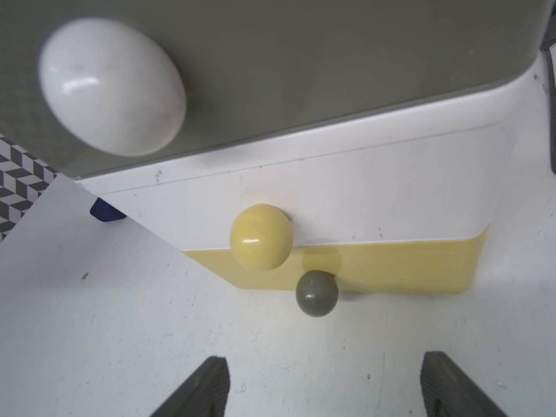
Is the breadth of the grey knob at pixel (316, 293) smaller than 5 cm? Yes
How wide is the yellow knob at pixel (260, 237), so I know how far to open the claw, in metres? 0.029 m
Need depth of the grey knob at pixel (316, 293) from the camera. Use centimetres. 16.1 cm
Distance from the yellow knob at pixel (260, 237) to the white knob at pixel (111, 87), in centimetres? 6.9 cm
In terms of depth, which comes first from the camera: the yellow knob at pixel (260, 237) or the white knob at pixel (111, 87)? The white knob
